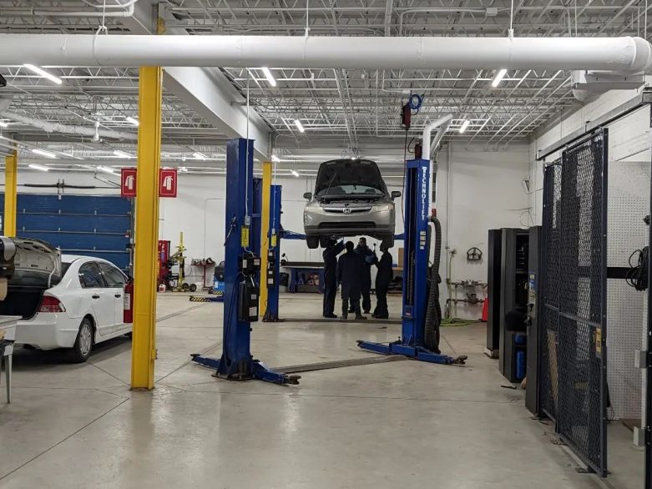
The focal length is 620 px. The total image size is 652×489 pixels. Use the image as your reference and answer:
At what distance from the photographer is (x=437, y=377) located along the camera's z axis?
7962mm

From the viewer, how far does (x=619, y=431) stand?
226 inches

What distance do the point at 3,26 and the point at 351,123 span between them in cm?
818

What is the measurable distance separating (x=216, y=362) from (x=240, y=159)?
8.84 feet

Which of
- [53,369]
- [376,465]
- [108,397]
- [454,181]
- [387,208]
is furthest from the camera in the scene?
[454,181]

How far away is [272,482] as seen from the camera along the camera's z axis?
4.29 m

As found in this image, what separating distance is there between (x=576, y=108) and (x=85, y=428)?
1162cm

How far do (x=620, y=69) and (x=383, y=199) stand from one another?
576 centimetres

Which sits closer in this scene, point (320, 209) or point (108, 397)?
point (108, 397)

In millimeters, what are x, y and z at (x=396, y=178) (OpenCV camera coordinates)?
(2404, -2280, 21210)

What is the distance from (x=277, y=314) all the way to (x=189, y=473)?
9.11 metres

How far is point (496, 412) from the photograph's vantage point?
633cm

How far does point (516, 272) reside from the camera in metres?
7.47

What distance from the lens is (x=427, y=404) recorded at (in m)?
6.61

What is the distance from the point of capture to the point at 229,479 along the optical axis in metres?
4.33

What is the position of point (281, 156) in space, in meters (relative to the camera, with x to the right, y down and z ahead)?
(-1.27, -2.52, 17.63)

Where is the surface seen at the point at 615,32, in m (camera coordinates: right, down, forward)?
(4.28, -3.13, 9.16)

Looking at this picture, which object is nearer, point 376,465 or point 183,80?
point 376,465

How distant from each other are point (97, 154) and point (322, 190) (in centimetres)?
1152

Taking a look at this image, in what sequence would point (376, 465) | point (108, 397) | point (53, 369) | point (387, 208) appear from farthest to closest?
point (387, 208) > point (53, 369) > point (108, 397) > point (376, 465)

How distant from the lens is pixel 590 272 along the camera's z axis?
4.55 metres

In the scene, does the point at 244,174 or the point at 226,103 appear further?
the point at 226,103

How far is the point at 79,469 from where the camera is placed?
175 inches
